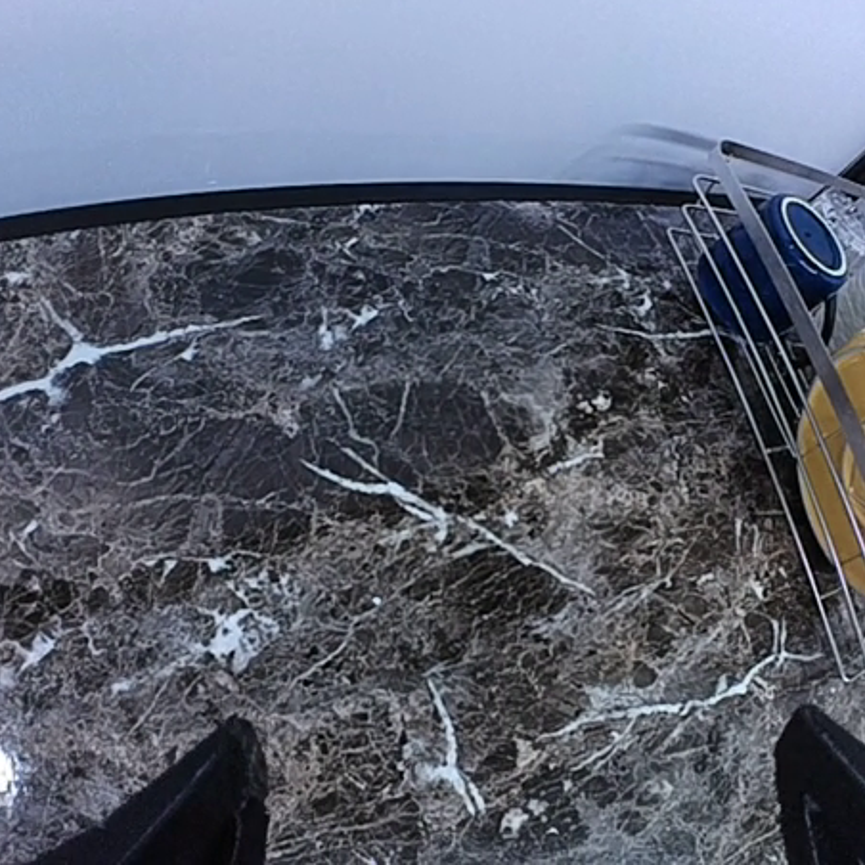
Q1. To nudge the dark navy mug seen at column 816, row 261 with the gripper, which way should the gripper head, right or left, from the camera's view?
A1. Right

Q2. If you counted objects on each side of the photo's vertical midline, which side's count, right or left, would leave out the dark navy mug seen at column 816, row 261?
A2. Left

